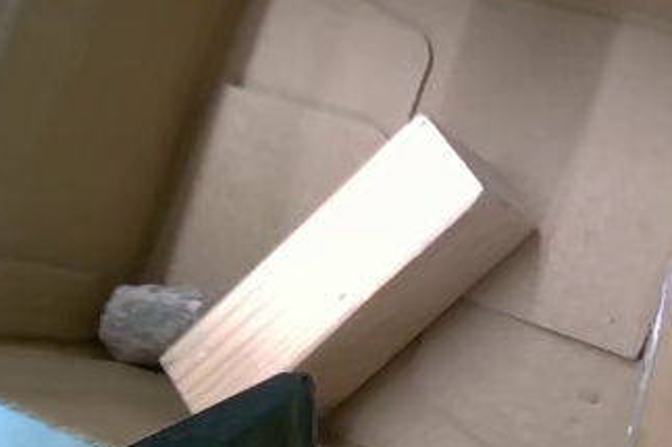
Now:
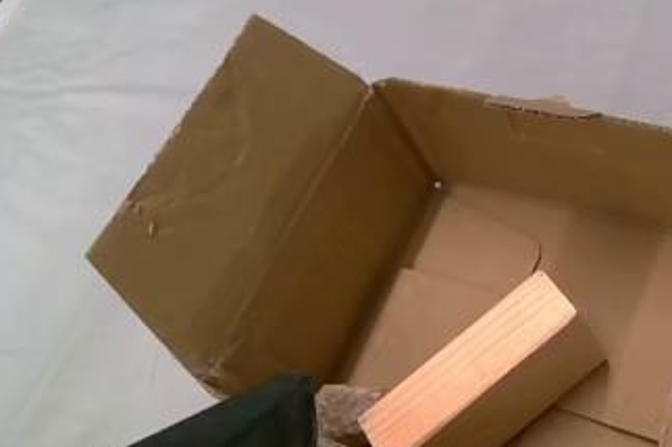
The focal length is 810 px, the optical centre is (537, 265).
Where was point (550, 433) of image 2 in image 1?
[459, 338]
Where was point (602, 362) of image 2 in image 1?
[529, 234]
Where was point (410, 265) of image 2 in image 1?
[239, 79]
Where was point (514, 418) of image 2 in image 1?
[405, 328]
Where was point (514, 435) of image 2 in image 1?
[409, 340]
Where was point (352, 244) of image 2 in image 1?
[131, 60]
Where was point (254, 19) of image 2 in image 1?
out of view
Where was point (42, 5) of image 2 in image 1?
out of view
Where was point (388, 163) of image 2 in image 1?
out of view
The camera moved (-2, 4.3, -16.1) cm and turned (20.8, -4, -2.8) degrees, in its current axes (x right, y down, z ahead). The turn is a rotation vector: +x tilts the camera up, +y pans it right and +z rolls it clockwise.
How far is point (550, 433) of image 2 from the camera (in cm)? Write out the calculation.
Same point in image 1: (459, 338)
Lens distortion: small
Without the rotation = (459, 338) rotated by (-20.8, 4, 2.8) degrees = (500, 655)
Shift in y = 655 - 433 = 222 px
Pixels from centre = 655 - 265 = 390 px
Depth = (focal length * move down - pixels from centre * move ahead) / shift = (810 * 4.3 - 390 * (-16.1)) / 222 = (3483 - (-6279)) / 222 = 9762 / 222 = 44.0 cm
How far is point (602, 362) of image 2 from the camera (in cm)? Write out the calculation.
Same point in image 1: (529, 234)
Lens distortion: small
Without the rotation = (529, 234) rotated by (-20.8, 4, 2.8) degrees = (581, 539)
Shift in y = 539 - 362 = 177 px
Pixels from centre = 539 - 265 = 274 px
Depth = (focal length * move down - pixels from centre * move ahead) / shift = (810 * 4.3 - 274 * (-16.1)) / 177 = (3483 - (-4411.4)) / 177 = 7894.4 / 177 = 44.6 cm
